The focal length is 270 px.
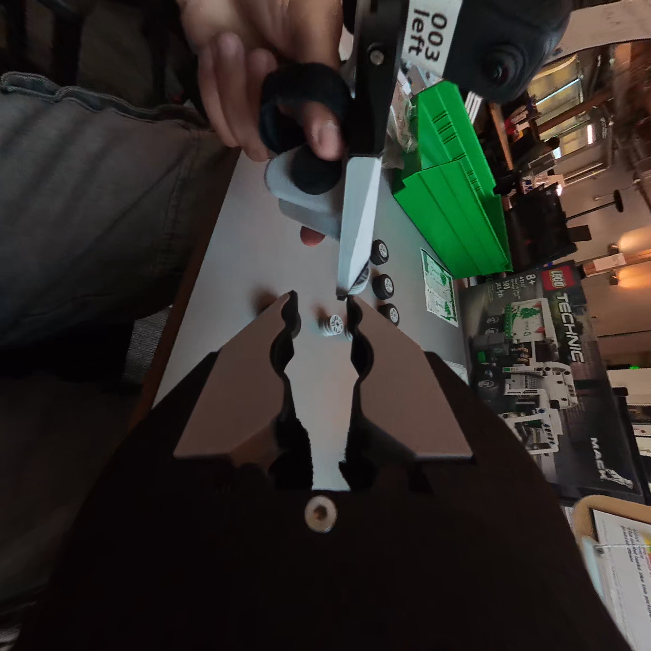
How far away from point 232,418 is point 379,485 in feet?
0.129

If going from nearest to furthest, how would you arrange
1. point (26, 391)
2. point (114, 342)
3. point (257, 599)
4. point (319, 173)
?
point (257, 599), point (319, 173), point (26, 391), point (114, 342)

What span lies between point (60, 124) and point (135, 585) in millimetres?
343

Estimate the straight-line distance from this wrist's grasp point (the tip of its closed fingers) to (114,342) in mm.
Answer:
349

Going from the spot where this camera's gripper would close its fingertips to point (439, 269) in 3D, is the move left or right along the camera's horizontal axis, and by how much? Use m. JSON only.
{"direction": "right", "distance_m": 0.222}

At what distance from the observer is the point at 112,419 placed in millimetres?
245

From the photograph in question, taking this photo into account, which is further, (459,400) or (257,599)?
(459,400)

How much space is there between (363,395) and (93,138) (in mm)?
328

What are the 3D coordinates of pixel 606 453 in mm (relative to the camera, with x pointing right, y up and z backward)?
(395, -180, -384)

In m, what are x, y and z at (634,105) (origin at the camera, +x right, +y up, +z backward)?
(5.568, 3.972, -4.926)

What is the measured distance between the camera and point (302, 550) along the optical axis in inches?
1.78

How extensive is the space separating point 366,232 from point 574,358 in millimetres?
490

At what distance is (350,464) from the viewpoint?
0.238m

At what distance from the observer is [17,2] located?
51.2cm

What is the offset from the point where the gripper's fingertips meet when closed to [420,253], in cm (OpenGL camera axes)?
(16.4, 10.9, -31.7)

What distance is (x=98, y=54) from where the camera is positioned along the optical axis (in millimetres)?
822

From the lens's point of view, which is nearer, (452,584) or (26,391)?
(452,584)

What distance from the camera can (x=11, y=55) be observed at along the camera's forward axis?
1.903 feet

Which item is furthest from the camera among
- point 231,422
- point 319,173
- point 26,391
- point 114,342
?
point 114,342

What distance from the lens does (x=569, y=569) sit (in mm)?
46

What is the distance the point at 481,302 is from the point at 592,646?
1.936ft

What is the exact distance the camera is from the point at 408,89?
0.430 metres

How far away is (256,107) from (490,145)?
3708 millimetres

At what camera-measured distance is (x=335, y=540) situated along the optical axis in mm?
46

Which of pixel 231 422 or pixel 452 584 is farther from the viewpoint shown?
pixel 231 422

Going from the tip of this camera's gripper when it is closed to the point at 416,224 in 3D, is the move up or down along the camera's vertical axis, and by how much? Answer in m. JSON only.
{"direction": "up", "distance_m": 0.159}

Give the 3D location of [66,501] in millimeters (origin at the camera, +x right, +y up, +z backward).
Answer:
(-184, -125, -194)
